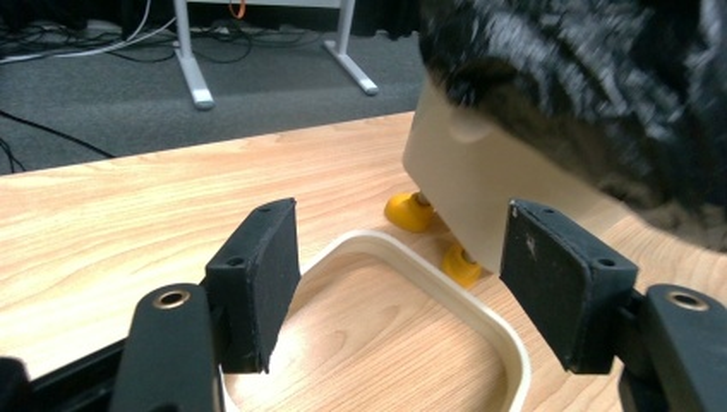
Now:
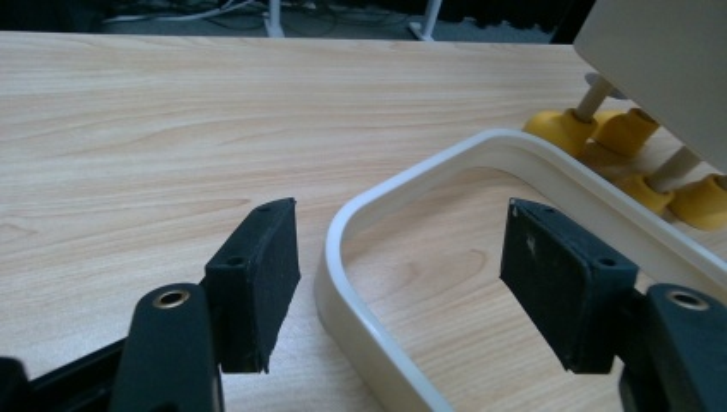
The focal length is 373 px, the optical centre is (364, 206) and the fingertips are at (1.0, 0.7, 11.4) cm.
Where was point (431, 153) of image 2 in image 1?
[309, 252]
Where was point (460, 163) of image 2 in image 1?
[329, 257]
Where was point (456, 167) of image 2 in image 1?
[327, 259]
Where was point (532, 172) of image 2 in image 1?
[384, 255]
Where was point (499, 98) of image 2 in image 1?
[369, 179]
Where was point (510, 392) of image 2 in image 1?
out of view
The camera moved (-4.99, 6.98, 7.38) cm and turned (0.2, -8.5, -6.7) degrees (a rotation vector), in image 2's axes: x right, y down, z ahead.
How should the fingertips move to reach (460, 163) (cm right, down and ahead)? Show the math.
Match in image 1: (329, 257)
Lens distortion: small
Without the rotation = (329, 257) rotated by (-0.2, 8.5, 6.7) degrees = (379, 257)
Disparity in y = 257 - 163 = 94 px
Pixels from centre = 257 - 206 = 51 px
Depth = (focal length * move down - pixels from centre * move ahead) / disparity = (373 * 6.98 - 51 * 7.38) / 94 = (2603.54 - 376.38) / 94 = 2227.16 / 94 = 23.7 cm
Right of the camera = (x - centre x) * depth / focal length = (460 - 364) * 23.7 / 373 = 6.1 cm
Down from the camera = (y - centre y) * depth / focal length = (163 - 206) * 23.7 / 373 = -2.7 cm
From the fingertips = (right, down, depth) - fingertips = (6.1, -2.7, 23.7) - (1.0, 0.7, 11.4) = (5.1, -3.4, 12.3) cm
If I closed now, would that point be between the fingertips? no
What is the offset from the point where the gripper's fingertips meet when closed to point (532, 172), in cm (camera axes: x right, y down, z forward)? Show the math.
Match in image 1: (384, 255)
Lens distortion: small
Without the rotation = (384, 255) rotated by (-0.2, 8.5, 6.7) degrees = (434, 263)
Disparity in x = 434 - 532 = -98 px
Pixels from centre = 434 - 364 = 70 px
Depth = (focal length * move right - pixels from centre * move ahead) / disparity = (373 * (-4.99) - 70 * 7.38) / (-98) = (-1861.27 - 516.6) / (-98) = -2377.87 / (-98) = 24.3 cm
Right of the camera = (x - centre x) * depth / focal length = (532 - 364) * 24.3 / 373 = 10.9 cm
Down from the camera = (y - centre y) * depth / focal length = (172 - 206) * 24.3 / 373 = -2.2 cm
From the fingertips = (right, down, depth) - fingertips = (10.9, -2.2, 24.3) - (1.0, 0.7, 11.4) = (9.9, -2.9, 12.9) cm
If I closed now, would that point be between the fingertips? no
